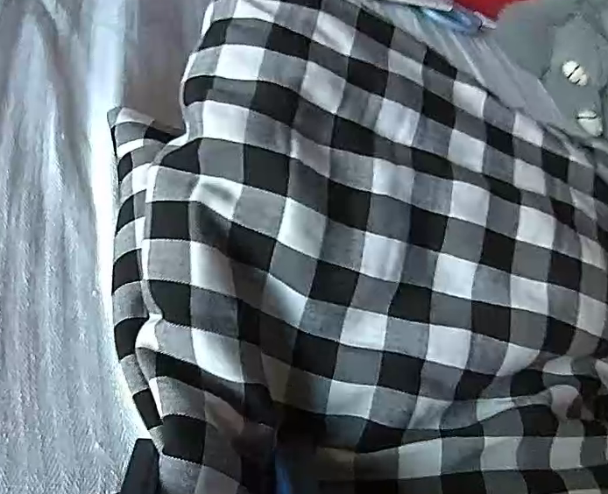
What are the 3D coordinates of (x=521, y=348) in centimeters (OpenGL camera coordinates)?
(6.8, -2.9, -15.6)

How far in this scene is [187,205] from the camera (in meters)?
0.145

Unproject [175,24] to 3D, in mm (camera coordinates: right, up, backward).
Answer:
(-65, 123, -273)

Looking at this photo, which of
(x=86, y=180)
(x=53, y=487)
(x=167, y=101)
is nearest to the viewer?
(x=53, y=487)

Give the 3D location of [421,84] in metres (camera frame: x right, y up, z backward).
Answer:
(0.042, 0.056, -0.180)

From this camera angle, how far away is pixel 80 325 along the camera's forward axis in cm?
16.8

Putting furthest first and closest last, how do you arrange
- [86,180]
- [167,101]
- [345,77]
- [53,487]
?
[167,101] > [86,180] > [345,77] > [53,487]

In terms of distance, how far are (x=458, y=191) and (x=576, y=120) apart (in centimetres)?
29.3

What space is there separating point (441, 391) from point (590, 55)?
35.8 cm

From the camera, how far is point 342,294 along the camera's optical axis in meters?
0.148

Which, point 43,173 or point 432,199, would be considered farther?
point 43,173

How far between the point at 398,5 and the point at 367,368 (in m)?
0.321

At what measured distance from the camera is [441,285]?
0.512 feet

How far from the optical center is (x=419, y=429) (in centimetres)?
15.1

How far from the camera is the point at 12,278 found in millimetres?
167

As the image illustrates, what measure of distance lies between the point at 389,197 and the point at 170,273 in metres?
0.069

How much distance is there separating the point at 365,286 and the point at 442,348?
29 millimetres

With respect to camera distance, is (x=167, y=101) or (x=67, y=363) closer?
(x=67, y=363)

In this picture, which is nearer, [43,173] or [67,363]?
[67,363]

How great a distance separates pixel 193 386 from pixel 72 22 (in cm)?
22.1

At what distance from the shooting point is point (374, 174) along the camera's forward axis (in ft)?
0.531

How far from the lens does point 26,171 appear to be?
0.628 feet

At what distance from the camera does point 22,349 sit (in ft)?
0.511
